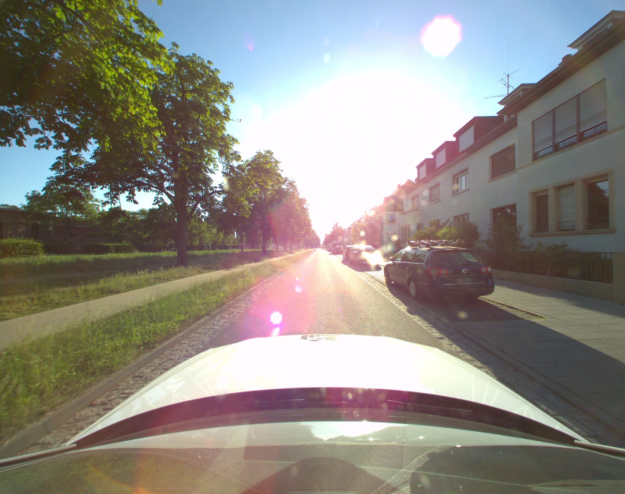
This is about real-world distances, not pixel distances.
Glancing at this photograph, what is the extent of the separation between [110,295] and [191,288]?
7.36 ft

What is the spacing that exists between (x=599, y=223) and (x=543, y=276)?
133 inches

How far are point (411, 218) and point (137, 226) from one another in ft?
192

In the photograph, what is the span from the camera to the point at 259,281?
9.76 metres

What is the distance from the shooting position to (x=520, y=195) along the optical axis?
10415mm

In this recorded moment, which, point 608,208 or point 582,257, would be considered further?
point 608,208

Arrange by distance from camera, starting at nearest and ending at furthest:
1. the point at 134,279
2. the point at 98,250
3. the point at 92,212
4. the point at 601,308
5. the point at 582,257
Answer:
the point at 601,308 → the point at 582,257 → the point at 134,279 → the point at 98,250 → the point at 92,212

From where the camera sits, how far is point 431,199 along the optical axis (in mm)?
21262

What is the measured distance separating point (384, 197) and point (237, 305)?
122ft

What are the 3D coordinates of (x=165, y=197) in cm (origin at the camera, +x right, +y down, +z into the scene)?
(-890, -279, 1379)

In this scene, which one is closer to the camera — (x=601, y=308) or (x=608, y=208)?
(x=601, y=308)

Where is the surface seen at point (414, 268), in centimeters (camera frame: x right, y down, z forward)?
(268, 62, 641)

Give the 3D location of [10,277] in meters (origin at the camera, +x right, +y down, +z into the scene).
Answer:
(-11.75, 1.20, 8.97)

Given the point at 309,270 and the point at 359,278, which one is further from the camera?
the point at 309,270

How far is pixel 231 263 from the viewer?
17157 millimetres

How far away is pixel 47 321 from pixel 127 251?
137 feet

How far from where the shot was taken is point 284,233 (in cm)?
5007

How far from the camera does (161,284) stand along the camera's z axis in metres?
8.90

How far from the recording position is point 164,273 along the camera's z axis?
1066 cm

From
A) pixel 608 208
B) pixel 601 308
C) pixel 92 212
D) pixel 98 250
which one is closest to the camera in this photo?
pixel 601 308

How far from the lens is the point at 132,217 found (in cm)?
5336

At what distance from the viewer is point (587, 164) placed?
7.83m

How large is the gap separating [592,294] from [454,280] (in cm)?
376
